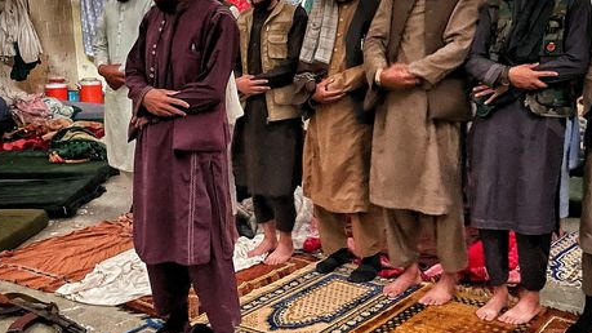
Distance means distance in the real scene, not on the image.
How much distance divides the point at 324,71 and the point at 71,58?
7783 millimetres

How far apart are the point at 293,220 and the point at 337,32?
1.16m

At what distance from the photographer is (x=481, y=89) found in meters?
2.96

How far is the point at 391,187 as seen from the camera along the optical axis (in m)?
3.24

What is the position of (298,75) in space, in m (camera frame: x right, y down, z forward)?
(0.01, -0.47, 3.54)

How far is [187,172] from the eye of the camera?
257cm

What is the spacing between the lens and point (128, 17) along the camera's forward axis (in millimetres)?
4099

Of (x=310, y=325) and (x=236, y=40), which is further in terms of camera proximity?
(x=310, y=325)

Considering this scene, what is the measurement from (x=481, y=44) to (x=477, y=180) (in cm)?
59

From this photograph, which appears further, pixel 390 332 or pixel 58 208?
pixel 58 208

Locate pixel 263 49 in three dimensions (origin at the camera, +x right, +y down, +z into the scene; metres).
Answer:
(-0.18, -0.64, 3.75)

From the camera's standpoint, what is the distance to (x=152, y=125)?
262 cm

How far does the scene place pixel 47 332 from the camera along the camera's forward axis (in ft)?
10.4

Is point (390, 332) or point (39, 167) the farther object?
point (39, 167)

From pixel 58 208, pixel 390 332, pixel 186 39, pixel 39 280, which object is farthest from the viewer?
pixel 58 208

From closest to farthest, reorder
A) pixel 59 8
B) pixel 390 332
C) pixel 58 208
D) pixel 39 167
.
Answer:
pixel 390 332
pixel 58 208
pixel 39 167
pixel 59 8

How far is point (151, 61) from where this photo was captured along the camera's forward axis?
8.73ft

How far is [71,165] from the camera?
6.12 meters

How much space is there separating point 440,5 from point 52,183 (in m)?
3.70

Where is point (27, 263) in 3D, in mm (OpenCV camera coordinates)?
(-1583, 575, 4074)

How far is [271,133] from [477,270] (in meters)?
1.34

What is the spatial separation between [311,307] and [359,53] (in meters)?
1.28

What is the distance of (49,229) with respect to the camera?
4.87 m
